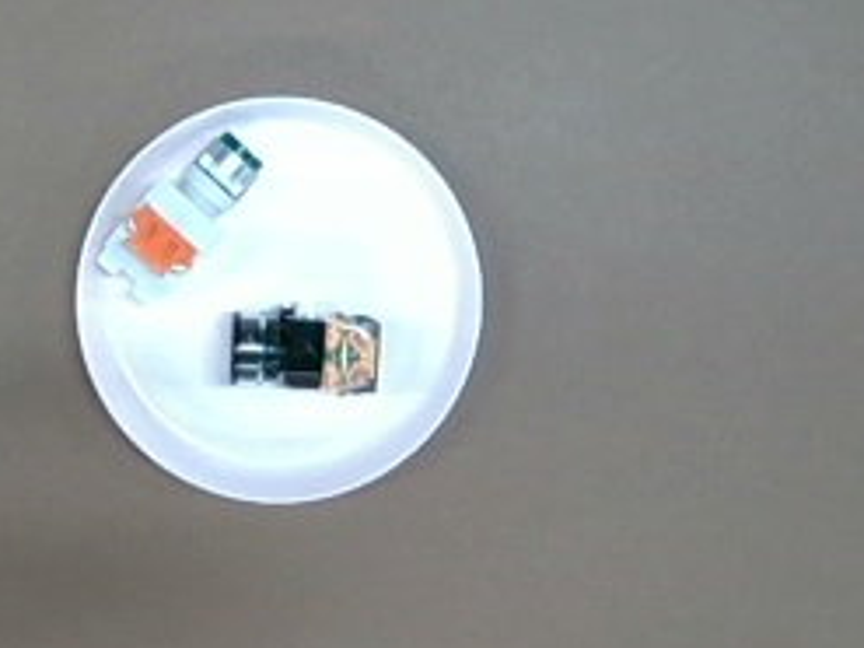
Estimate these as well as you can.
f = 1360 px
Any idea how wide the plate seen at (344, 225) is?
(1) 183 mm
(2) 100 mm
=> 1
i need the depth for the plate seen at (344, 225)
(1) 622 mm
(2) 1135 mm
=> 1
